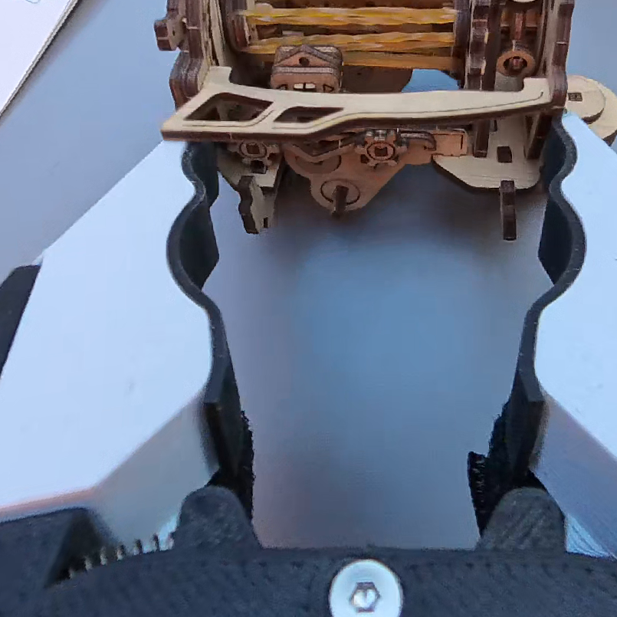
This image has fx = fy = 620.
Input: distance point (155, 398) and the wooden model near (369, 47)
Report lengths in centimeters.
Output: 9.0 cm.
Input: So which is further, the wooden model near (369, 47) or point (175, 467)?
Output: The wooden model near (369, 47).
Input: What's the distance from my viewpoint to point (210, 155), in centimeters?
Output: 12.6 cm.
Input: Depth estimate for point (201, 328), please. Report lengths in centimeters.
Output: 8.4 cm.
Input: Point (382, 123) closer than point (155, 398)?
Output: No.
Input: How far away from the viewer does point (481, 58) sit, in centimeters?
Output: 12.0 cm.
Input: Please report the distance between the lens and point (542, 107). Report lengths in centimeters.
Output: 11.3 cm.
